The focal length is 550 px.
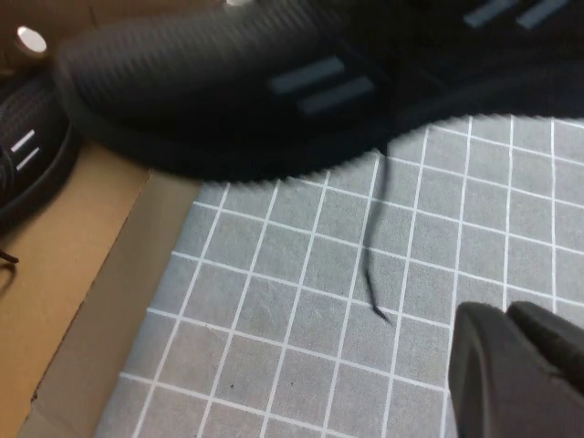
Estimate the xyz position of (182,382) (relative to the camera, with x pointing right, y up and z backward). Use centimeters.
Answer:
(-7.3, -10.3, -37.9)

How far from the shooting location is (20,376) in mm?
367

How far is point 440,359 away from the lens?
0.404m

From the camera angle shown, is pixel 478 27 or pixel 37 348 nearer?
pixel 478 27

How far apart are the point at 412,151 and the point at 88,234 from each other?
28.4 centimetres

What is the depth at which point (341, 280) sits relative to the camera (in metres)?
0.427

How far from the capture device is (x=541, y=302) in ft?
1.424

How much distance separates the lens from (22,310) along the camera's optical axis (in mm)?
388

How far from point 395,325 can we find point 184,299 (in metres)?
0.158

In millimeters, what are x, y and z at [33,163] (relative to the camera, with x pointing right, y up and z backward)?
(-185, 49, -403)

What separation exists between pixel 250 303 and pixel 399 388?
0.122m

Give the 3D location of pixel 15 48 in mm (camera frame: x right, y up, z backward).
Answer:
(-231, 154, -470)

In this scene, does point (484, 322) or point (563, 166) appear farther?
point (563, 166)

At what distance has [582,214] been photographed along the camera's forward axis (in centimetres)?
47.9

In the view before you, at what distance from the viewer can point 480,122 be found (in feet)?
1.710

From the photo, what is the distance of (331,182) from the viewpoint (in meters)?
0.472

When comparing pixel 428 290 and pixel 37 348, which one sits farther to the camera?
pixel 428 290

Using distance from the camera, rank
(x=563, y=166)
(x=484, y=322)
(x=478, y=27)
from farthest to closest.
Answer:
(x=563, y=166) → (x=478, y=27) → (x=484, y=322)

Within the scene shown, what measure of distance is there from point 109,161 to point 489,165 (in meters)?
0.328

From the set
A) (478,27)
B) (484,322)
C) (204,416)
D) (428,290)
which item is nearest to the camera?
(484,322)

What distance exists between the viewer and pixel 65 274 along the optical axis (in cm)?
40.5

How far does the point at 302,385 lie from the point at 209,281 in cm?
10.3

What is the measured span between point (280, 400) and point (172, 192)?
0.519ft
